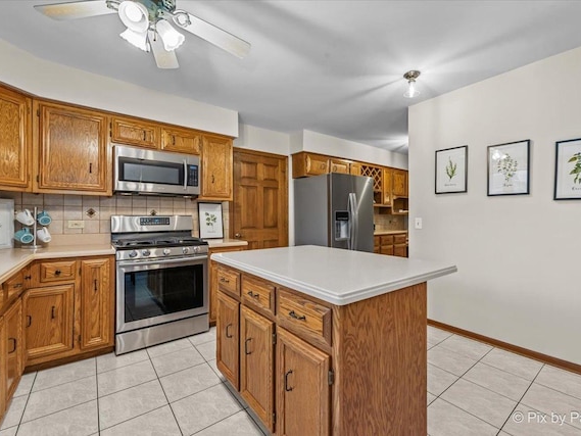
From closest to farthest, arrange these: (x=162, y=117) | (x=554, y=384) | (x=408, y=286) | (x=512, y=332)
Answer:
(x=408, y=286) → (x=554, y=384) → (x=512, y=332) → (x=162, y=117)

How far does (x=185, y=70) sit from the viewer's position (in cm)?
250

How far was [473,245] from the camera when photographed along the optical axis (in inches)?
104

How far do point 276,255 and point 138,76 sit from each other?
213cm

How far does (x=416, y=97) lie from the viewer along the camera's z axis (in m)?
2.94

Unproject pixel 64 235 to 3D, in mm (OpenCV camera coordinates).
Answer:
(-2089, 161, 2759)

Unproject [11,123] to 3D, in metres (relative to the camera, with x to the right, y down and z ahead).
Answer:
(-2.14, -0.73, 2.31)

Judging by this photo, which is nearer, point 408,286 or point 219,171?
point 408,286

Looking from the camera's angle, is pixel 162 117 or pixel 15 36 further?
pixel 162 117

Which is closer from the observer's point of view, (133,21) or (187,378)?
(133,21)

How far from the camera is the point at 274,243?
13.9 ft

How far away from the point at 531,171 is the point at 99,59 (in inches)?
144

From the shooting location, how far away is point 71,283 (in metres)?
2.34

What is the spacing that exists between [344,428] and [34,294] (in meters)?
2.40

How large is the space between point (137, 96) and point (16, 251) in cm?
165

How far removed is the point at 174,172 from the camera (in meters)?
3.01

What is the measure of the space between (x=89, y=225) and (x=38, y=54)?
1458mm

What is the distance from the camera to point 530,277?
227cm

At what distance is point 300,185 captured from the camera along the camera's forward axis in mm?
4227

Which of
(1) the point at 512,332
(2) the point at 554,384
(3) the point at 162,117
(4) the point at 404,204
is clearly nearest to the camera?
(2) the point at 554,384

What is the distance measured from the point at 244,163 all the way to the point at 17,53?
227cm

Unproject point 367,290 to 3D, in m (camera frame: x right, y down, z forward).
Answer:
(0.29, 0.27, 1.07)

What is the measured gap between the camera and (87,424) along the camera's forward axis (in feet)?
5.51
